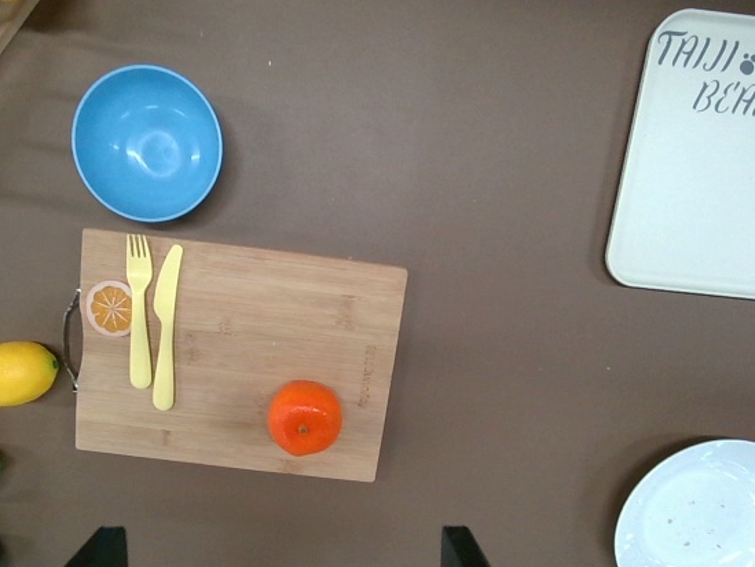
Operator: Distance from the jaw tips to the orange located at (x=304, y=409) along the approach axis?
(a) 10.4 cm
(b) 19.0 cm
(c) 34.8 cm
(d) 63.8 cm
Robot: (c)
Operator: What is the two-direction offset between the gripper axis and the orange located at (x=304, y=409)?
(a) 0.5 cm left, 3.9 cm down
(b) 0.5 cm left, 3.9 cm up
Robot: (a)
